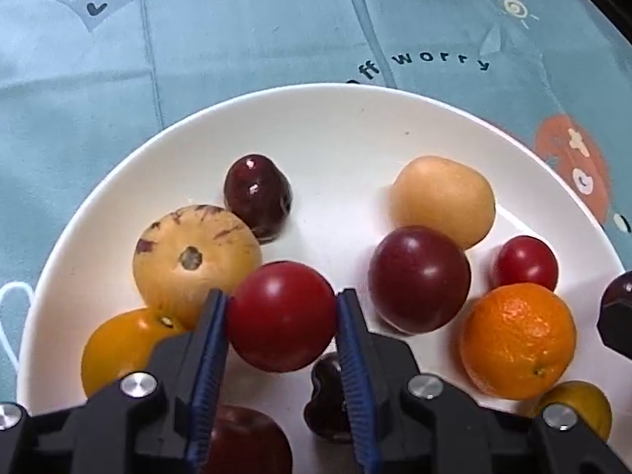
[INFO] distance camera to the red tomato at (281, 314): 4.2 in
[INFO] distance camera to the white plate at (331, 135): 8.1 in
[INFO] width across the red tomato at (281, 314): 1.1 in
[INFO] point-to-point distance the white plate at (331, 135)–the red tomato at (281, 314): 4.5 in
